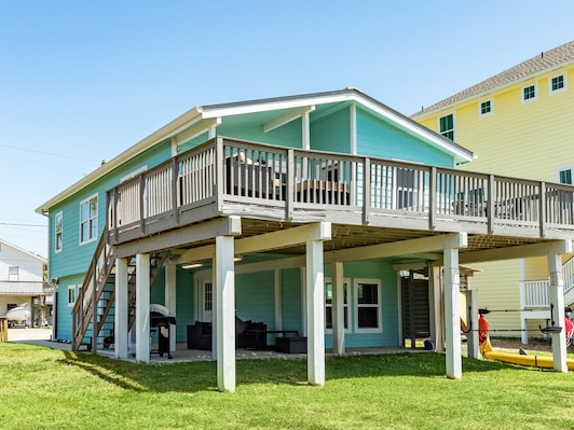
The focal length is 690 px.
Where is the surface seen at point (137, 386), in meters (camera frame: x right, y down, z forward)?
(-2.43, 2.80, 11.32)

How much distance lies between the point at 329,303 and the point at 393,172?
7.57 meters

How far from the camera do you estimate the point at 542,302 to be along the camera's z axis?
68.9 ft

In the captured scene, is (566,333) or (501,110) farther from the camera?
(501,110)

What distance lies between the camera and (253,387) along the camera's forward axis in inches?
441

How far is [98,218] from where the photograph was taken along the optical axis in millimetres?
21537

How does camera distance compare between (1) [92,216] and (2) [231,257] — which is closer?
(2) [231,257]

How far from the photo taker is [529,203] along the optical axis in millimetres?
14200

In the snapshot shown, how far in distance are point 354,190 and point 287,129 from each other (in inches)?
242

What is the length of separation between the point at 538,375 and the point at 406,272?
26.9ft

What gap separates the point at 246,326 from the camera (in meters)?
18.1

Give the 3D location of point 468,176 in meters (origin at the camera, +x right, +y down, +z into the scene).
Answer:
(3.56, -0.76, 13.45)

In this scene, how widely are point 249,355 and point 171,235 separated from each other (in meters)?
4.52

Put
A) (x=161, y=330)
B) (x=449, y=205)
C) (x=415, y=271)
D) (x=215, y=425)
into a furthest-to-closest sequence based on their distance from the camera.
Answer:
(x=415, y=271) > (x=161, y=330) > (x=449, y=205) > (x=215, y=425)

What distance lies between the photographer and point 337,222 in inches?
459

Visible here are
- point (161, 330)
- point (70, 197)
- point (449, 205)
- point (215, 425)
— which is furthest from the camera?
point (70, 197)

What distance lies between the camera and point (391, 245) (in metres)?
14.6

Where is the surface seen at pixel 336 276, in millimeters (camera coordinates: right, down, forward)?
(1176, 1472, 16504)

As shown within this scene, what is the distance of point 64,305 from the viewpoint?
2504 cm

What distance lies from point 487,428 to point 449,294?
469cm

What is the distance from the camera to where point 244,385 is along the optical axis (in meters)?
11.4

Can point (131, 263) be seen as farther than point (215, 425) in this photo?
Yes

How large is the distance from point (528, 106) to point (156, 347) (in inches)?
616
